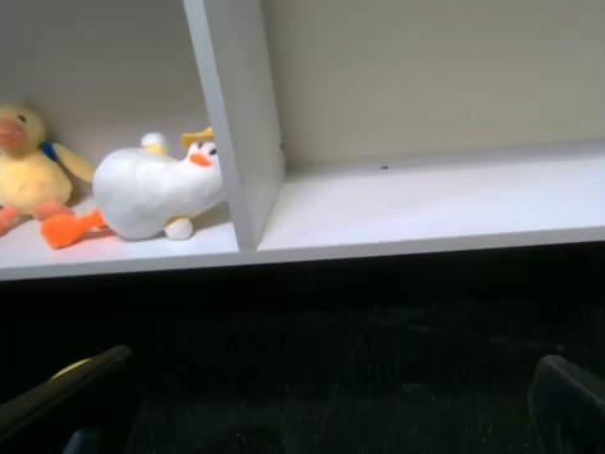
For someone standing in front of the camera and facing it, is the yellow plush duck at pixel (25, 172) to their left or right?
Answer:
right
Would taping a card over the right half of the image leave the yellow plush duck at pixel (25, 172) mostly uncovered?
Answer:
yes
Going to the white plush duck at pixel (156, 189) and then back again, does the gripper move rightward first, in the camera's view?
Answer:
no
